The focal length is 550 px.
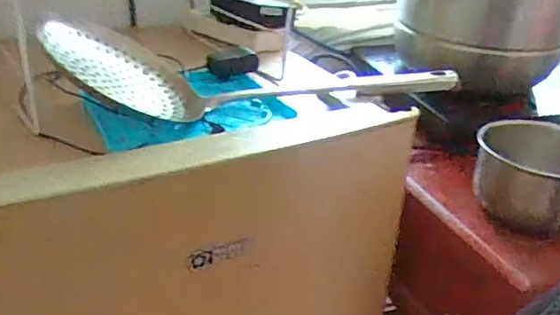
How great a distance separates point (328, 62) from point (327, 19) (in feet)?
0.947

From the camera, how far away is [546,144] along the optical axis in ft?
2.247

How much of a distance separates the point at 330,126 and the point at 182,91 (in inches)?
6.56

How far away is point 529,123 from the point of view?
70.6cm

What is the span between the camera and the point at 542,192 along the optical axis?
587 millimetres

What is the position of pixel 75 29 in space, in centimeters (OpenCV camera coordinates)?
(-19.9, -12.4, 53.6)

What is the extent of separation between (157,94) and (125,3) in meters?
0.326

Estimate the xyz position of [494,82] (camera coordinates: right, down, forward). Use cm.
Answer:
(32.0, -11.2, 81.2)

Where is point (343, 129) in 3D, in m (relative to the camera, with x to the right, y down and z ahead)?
(0.058, -0.025, 0.502)

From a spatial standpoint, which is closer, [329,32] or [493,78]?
[493,78]

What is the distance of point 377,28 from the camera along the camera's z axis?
3.416 ft

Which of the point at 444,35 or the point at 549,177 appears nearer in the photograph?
the point at 549,177

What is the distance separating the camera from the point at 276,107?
0.562 meters

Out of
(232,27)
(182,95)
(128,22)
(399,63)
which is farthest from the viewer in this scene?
(399,63)

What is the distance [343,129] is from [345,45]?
22.45 inches

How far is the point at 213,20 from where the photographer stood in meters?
0.774

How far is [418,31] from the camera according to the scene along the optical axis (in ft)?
2.881

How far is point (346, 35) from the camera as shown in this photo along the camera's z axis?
3.353 feet

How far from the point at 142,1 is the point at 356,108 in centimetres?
42.2

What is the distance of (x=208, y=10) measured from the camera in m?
0.772

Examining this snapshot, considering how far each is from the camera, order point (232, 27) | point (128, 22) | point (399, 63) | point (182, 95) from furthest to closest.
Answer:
point (399, 63)
point (128, 22)
point (232, 27)
point (182, 95)

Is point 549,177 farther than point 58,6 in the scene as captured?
No

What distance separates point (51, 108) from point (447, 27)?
23.14 inches
